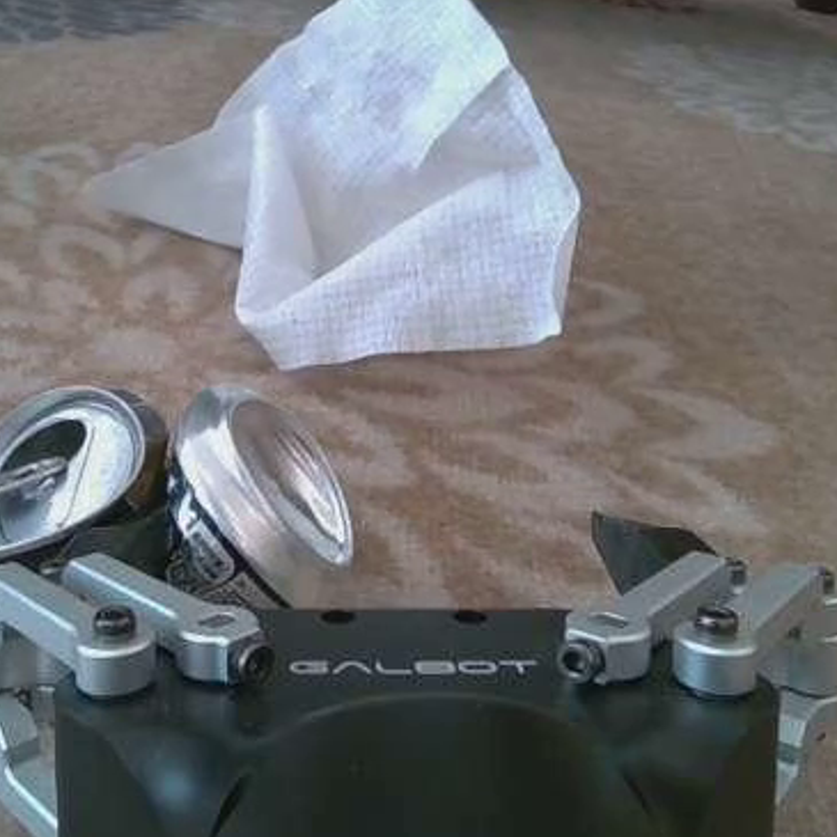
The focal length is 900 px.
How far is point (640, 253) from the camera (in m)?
0.451
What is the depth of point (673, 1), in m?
1.283
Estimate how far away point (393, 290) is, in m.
0.314
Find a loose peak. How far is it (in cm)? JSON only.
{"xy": [384, 170], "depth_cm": 34.7}
